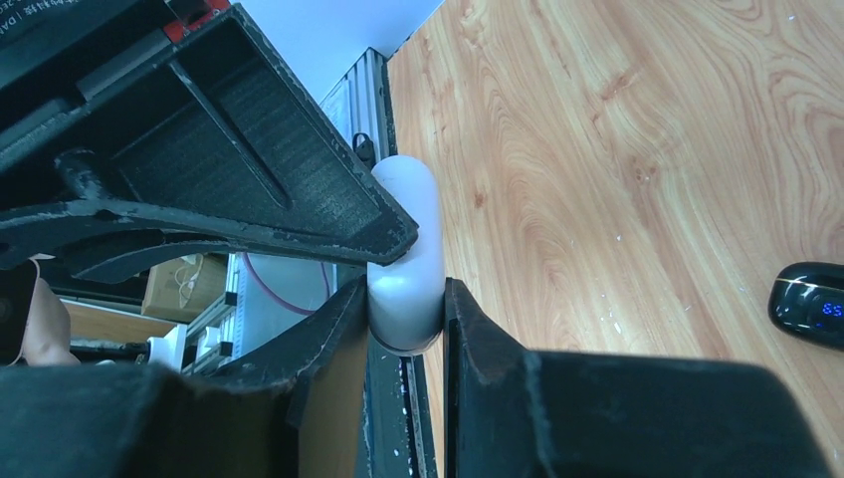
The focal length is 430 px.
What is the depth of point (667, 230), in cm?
31.3
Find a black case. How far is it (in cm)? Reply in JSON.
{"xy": [810, 305], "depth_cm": 22.9}
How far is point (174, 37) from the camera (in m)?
0.116
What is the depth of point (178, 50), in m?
0.112
